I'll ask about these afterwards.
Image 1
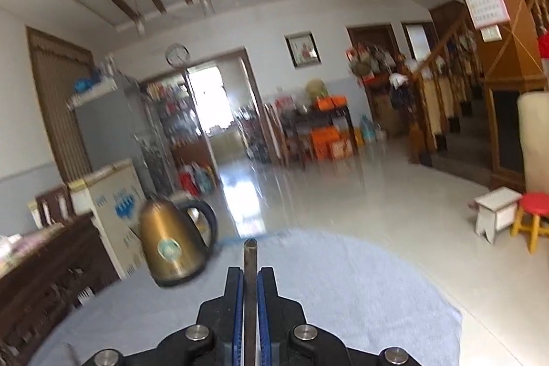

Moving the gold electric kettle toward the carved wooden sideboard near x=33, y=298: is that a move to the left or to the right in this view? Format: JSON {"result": "left"}
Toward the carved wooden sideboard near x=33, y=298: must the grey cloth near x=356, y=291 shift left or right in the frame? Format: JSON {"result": "left"}
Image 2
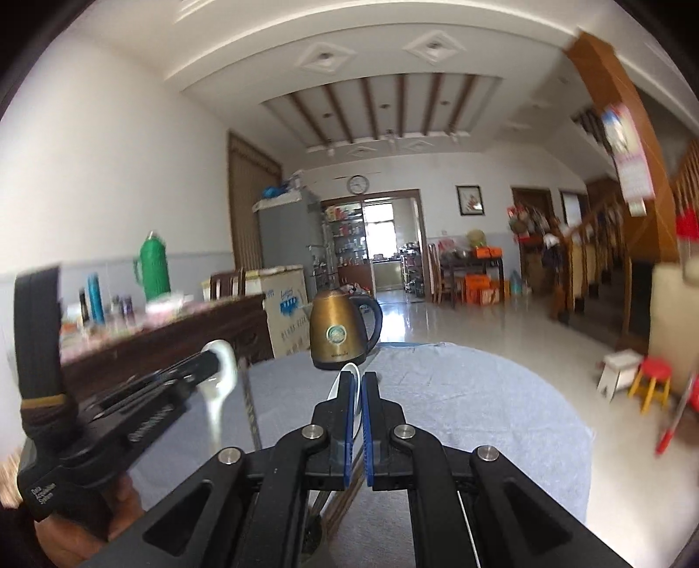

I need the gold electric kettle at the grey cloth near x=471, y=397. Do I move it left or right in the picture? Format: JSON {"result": "right"}
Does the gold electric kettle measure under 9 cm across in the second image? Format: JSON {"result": false}
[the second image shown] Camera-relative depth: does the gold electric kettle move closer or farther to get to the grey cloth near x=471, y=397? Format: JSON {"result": "closer"}
